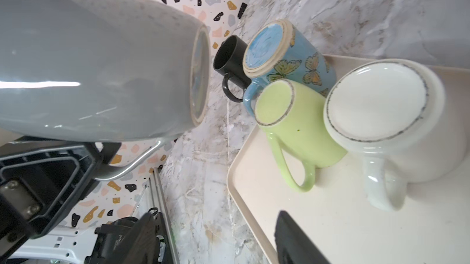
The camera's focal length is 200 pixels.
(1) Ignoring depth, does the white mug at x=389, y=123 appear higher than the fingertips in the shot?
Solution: yes
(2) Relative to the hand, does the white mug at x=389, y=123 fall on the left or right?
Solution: right
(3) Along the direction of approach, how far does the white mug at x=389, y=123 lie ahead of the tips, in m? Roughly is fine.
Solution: 0.07 m
